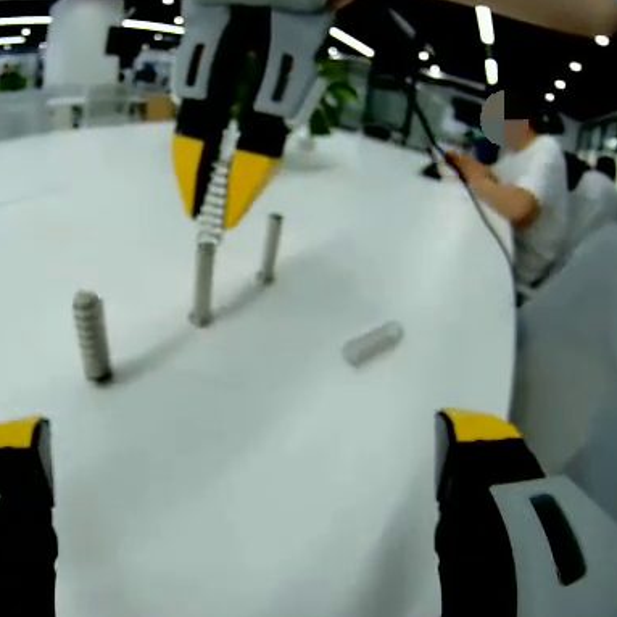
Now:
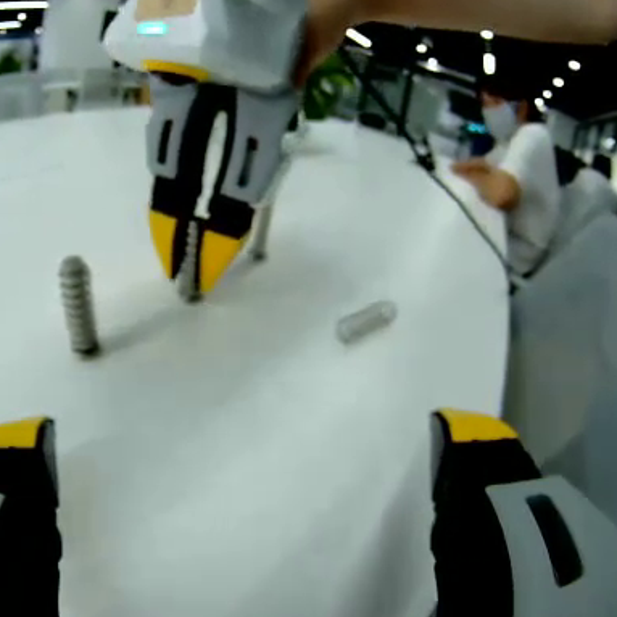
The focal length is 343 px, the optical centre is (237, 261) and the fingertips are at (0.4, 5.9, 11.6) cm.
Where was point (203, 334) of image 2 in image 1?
[214, 359]
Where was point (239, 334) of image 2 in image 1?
[249, 359]
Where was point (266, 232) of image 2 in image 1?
[276, 251]
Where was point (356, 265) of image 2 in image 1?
[364, 283]
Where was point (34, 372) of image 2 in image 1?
[45, 397]
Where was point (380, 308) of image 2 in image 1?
[388, 329]
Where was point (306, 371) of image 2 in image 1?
[316, 392]
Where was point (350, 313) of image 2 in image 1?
[358, 334]
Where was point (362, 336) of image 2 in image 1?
[370, 357]
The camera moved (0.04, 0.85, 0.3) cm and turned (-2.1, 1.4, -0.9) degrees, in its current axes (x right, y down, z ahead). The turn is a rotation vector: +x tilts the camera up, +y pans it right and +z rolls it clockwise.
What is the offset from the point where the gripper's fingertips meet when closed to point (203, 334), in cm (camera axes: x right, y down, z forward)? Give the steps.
Same point in image 1: (214, 359)
Lens distortion: too large to triangulate
Depth by eye ≈ 20.1 cm
Right of the camera = (x - centre x) * depth / focal length = (203 - 237) * 20.1 / 343 = -2.0 cm
Down from the camera = (y - centre y) * depth / focal length = (334 - 261) * 20.1 / 343 = 4.3 cm
Offset = (right, down, depth) - fingertips = (-2.0, 4.3, 20.1) - (0.4, 5.9, 11.6) = (-2.4, -1.6, 8.5) cm
Between the fingers? no
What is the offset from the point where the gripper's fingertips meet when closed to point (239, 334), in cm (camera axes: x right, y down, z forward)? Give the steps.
Same point in image 1: (249, 359)
Lens distortion: too large to triangulate
Depth by eye ≈ 20.6 cm
Right of the camera = (x - centre x) * depth / focal length = (239 - 237) * 20.6 / 343 = 0.1 cm
Down from the camera = (y - centre y) * depth / focal length = (334 - 261) * 20.6 / 343 = 4.4 cm
Offset = (right, down, depth) - fingertips = (0.1, 4.4, 20.6) - (0.4, 5.9, 11.6) = (-0.3, -1.5, 9.0) cm
Between the fingers? no
